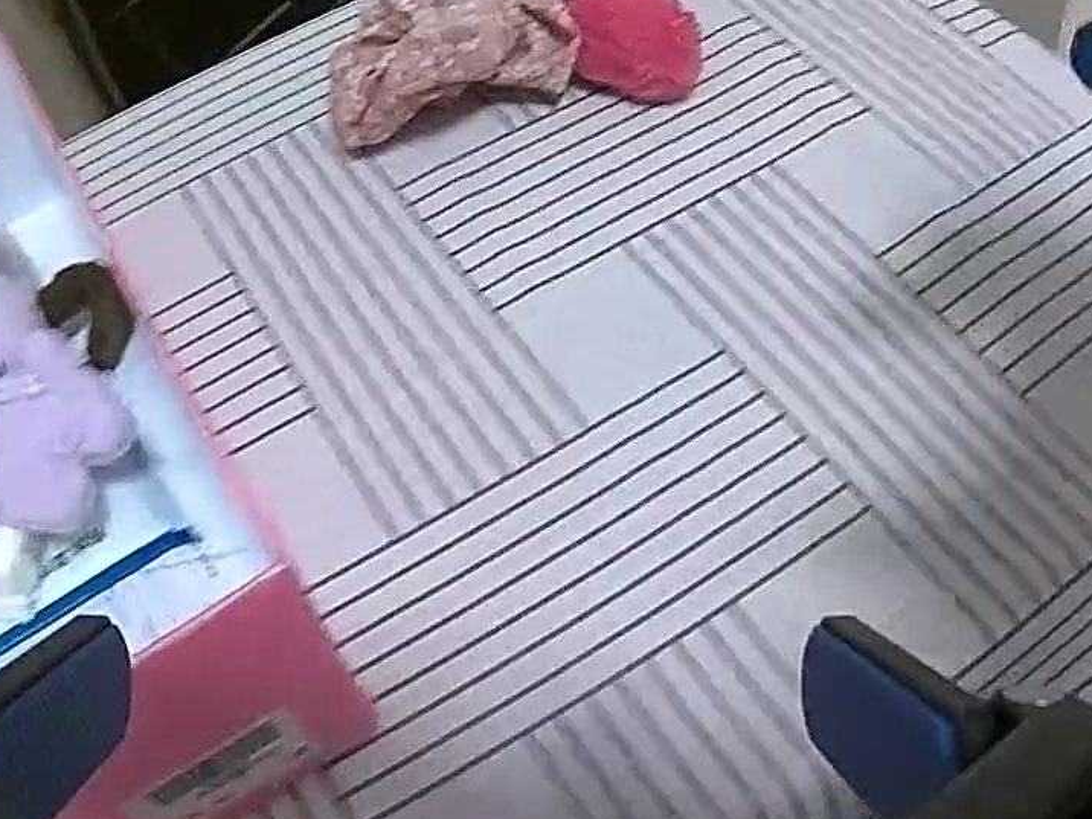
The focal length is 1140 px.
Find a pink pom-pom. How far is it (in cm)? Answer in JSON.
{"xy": [638, 35], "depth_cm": 42.3}
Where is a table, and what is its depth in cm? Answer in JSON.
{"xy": [597, 340], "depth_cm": 37.9}
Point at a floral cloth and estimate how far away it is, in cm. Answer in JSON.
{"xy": [444, 43], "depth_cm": 41.0}
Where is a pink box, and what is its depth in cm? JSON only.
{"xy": [231, 645], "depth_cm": 23.0}
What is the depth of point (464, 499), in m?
0.35
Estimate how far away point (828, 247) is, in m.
0.39
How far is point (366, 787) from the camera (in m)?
0.30
